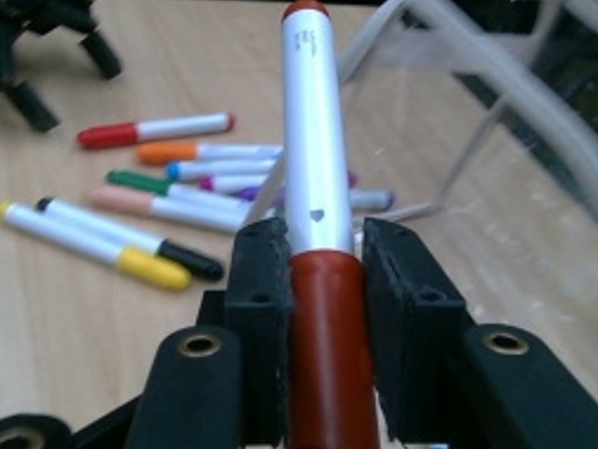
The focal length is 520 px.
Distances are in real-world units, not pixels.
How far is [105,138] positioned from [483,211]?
0.341 metres

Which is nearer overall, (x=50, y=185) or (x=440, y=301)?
(x=440, y=301)

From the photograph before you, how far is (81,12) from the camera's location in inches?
16.81

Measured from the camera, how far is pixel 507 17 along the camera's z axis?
13.79 inches

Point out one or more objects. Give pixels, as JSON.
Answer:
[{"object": "white marker", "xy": [317, 142]}]

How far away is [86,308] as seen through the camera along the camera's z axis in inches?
12.35

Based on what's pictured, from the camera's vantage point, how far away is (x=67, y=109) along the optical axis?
16.87 inches

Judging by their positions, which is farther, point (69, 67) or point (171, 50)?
point (171, 50)

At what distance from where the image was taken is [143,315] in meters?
0.321

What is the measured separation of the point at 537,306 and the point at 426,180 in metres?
0.148

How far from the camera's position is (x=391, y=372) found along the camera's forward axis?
8.2 cm

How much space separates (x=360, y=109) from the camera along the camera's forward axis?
1.790 ft

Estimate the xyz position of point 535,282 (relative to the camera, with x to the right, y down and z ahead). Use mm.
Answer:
(199, 49, 441)

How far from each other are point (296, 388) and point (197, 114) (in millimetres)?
416

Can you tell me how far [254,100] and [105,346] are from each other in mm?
294

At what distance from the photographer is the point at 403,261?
0.289 feet

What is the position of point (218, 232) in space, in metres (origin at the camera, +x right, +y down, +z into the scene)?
(-0.060, 0.006, 0.382)

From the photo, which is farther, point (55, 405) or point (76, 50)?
point (76, 50)
